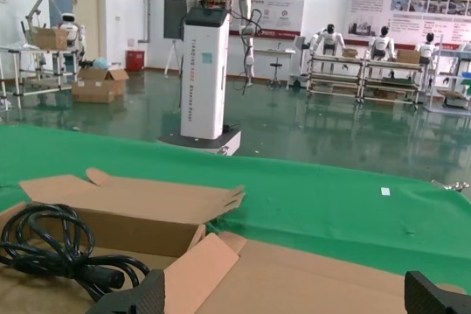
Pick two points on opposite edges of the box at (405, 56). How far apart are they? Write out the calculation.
True size ~ 35.2 cm
Opposite edges: (398, 55), (419, 58)
Apparent size = sqrt((419 - 398)**2 + (58 - 55)**2) = 21 px
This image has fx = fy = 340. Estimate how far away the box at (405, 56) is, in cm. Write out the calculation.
Depth = focal length * true size / apparent size = 340 * 35.2 / 21 = 569.9 cm
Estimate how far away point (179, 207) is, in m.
0.535
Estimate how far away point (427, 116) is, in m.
5.176
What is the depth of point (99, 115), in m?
4.172
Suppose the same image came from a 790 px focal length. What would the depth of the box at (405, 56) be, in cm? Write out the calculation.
Depth = focal length * true size / apparent size = 790 * 35.2 / 21 = 1324.2 cm
